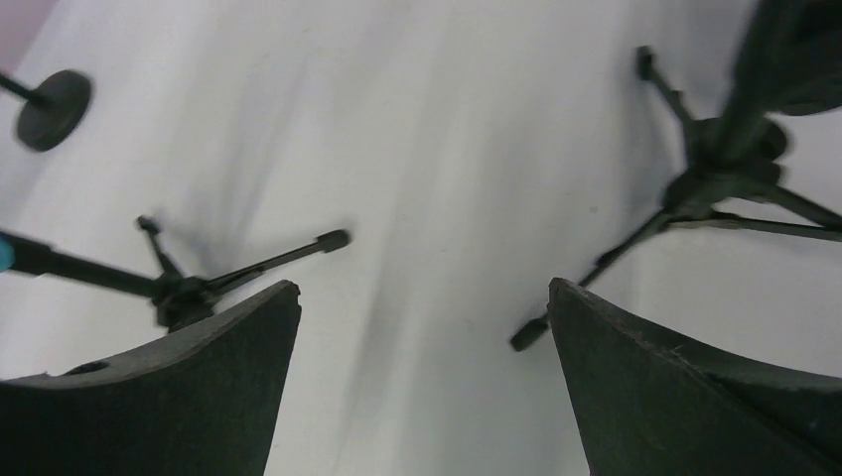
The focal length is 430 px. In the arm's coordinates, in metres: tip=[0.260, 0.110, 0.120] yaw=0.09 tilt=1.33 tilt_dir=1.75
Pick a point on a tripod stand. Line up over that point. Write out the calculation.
Tripod stand: at (185, 297)
Going straight down, the gripper lands at: (492, 344)
Gap right in the picture ≈ -0.193 m
Gap up in the picture ≈ 0.035 m
Picture right, in the arm's axes = (cos(yaw), sin(yaw)) = (cos(0.09), sin(0.09)) = (0.996, 0.090)
Picture up, in the arm's axes = (-sin(yaw), cos(yaw)) = (-0.090, 0.996)
Move = gap right × picture right + gap up × picture up = -0.193 × (0.996, 0.090) + 0.035 × (-0.090, 0.996) = (-0.195, 0.017) m
Goal = tip + move = (0.260, 0.110) + (-0.195, 0.017) = (0.065, 0.127) m
Distance to move = √((-0.195)² + 0.017²) = 0.196 m
Lined up already (within 0.02 m)? 0.196 ≥ 0.02, so no
